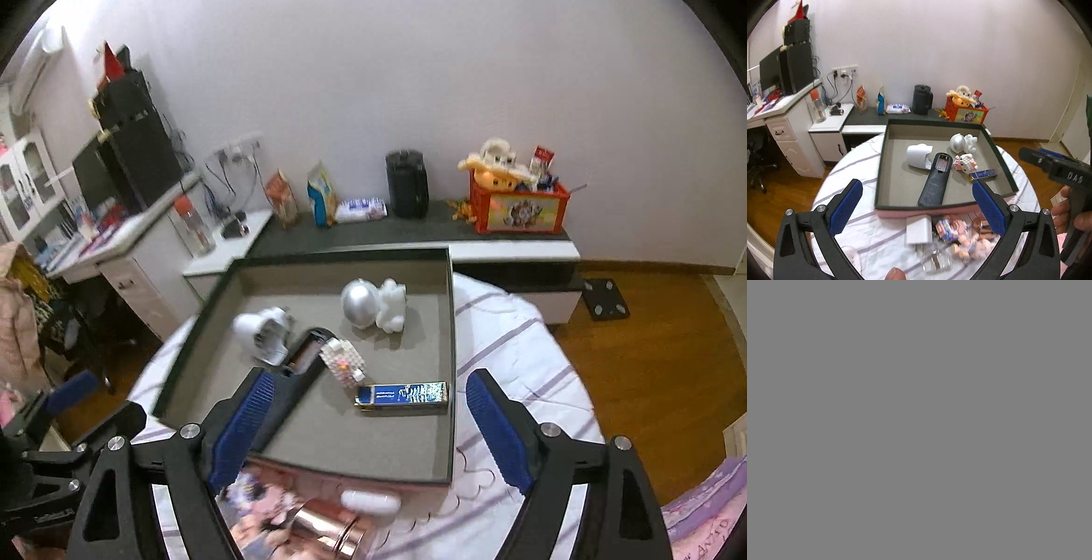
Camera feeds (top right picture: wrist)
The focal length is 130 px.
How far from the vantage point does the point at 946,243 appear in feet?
0.587

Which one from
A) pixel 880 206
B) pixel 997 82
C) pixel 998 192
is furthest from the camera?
pixel 997 82

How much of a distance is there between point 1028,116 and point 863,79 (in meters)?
2.031

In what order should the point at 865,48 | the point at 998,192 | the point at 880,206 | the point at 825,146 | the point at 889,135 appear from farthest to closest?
the point at 825,146 > the point at 865,48 > the point at 889,135 > the point at 998,192 > the point at 880,206

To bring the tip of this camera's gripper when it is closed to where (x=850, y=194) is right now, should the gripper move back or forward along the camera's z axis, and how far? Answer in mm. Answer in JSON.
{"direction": "back", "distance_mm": 48}

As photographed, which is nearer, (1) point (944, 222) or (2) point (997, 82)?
(1) point (944, 222)

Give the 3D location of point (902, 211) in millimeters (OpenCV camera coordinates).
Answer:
(-21, 107, 182)

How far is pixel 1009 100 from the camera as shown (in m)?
1.180

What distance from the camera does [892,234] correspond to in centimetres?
18.4

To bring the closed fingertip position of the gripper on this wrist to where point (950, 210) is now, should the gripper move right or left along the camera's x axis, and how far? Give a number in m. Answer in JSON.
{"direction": "right", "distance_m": 0.056}

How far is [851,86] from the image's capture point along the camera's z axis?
0.965m

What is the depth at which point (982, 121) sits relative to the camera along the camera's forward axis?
1.048 metres

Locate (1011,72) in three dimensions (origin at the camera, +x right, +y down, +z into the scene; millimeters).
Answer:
(960, -705, 956)

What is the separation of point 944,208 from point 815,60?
132.6 cm

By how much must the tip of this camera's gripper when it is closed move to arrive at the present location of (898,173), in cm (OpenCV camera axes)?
(-4.0, 3.4, 15.4)

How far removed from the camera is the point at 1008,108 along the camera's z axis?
1248 millimetres

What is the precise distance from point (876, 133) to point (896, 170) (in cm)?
63.9

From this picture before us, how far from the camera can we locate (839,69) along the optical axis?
84.1 cm

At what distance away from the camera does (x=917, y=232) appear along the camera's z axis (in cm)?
17.2

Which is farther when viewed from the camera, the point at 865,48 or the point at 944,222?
the point at 865,48

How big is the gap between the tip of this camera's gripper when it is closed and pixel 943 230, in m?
0.124

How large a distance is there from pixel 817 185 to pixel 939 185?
3.823ft

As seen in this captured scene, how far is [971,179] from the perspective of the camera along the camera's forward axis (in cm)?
27.1

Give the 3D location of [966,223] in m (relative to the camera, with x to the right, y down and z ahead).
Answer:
(0.098, 0.158, 0.208)

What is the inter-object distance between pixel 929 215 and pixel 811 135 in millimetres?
1033

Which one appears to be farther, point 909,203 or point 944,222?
point 909,203

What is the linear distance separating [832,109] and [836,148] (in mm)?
328
